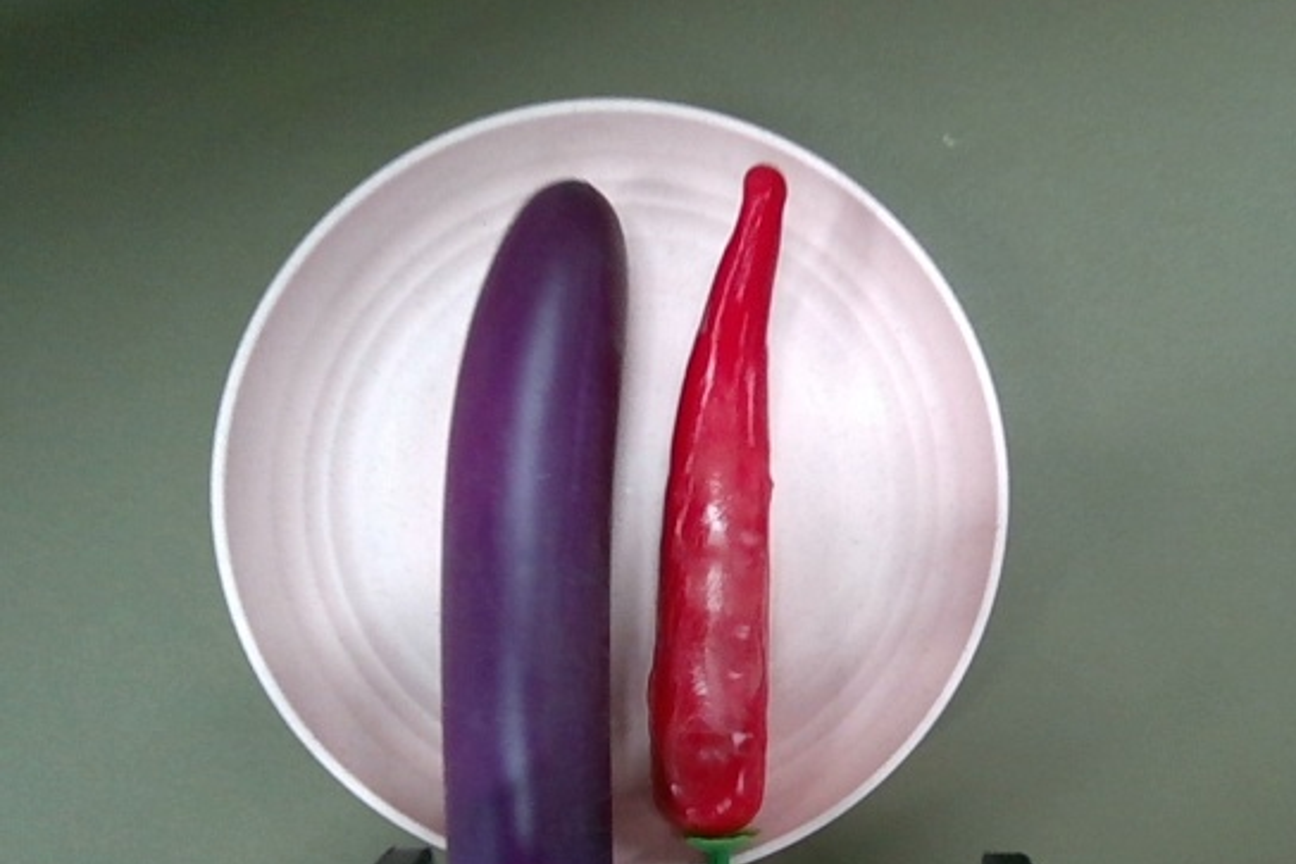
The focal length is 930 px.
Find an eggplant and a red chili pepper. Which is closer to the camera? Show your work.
Eggplant: pixel (537, 386), depth ≈ 19.9 cm
Red chili pepper: pixel (711, 581), depth ≈ 22.7 cm
Depths: 19.9 < 22.7
Answer: eggplant
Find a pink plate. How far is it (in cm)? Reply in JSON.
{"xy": [337, 403], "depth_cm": 23.4}
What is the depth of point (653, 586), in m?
0.248
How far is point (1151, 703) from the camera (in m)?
0.266
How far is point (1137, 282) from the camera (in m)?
0.266
